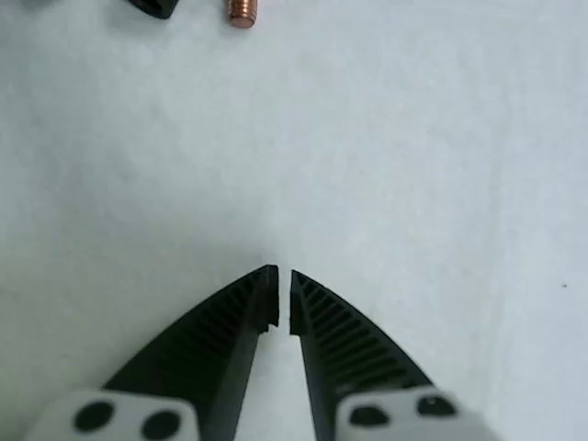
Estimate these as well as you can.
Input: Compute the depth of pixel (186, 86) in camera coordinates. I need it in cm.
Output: The depth is 13.6 centimetres.
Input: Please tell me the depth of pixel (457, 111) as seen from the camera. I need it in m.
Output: Maybe 0.146 metres.
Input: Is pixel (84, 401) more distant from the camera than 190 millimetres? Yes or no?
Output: No
